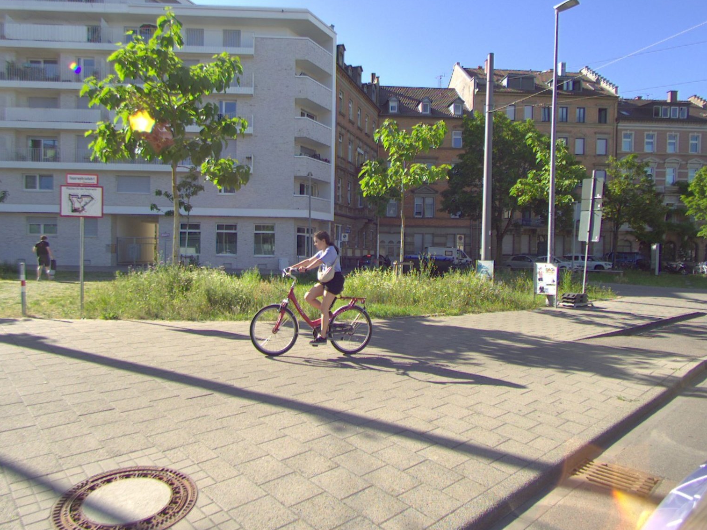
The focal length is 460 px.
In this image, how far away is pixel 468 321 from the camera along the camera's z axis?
32.0 ft

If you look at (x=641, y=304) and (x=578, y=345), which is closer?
(x=578, y=345)

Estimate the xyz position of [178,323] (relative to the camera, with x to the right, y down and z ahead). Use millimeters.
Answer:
(-3008, 973, 7776)

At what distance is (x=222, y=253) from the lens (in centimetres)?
3395

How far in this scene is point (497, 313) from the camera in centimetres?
1115

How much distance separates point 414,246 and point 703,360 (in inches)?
1709

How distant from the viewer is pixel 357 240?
146 feet

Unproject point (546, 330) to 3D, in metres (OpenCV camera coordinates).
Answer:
(3.74, 1.23, 9.42)

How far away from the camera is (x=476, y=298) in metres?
12.6

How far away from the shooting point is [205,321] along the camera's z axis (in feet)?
26.7

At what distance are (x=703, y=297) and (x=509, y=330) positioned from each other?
14.3 meters

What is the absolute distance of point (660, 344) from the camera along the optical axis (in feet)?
28.3

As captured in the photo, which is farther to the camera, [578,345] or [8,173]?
[8,173]

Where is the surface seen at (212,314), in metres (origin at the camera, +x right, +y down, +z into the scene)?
(-2.78, 0.93, 8.95)

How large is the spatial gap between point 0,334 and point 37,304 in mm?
3339

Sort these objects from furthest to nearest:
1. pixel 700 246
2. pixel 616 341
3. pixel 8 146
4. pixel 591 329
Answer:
pixel 700 246 > pixel 8 146 > pixel 591 329 > pixel 616 341

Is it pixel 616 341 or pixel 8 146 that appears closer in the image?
pixel 616 341

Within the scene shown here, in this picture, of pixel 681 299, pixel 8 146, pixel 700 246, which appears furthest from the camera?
pixel 700 246

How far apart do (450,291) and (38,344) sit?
9420 millimetres

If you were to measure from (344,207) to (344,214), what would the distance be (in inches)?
27.3

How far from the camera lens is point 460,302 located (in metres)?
11.8

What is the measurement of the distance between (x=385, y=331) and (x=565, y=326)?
423cm

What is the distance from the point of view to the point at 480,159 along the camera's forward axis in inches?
1312
